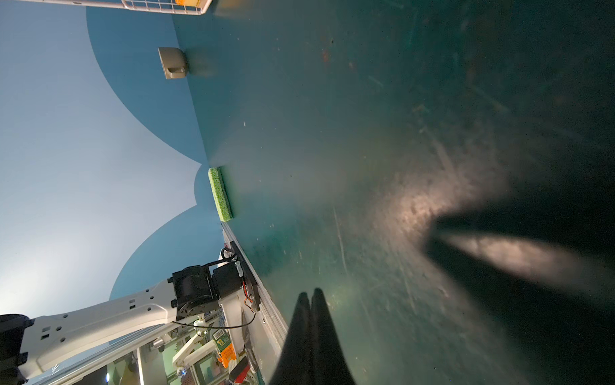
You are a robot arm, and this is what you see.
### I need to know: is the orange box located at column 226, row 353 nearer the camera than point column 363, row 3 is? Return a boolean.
false

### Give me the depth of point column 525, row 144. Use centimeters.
roughly 5.6 cm

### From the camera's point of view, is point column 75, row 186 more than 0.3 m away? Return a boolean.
true

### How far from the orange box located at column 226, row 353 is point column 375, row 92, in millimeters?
roughly 1064 mm

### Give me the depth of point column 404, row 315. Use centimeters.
roughly 11.4 cm

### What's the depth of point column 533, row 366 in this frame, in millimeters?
roughly 71 mm

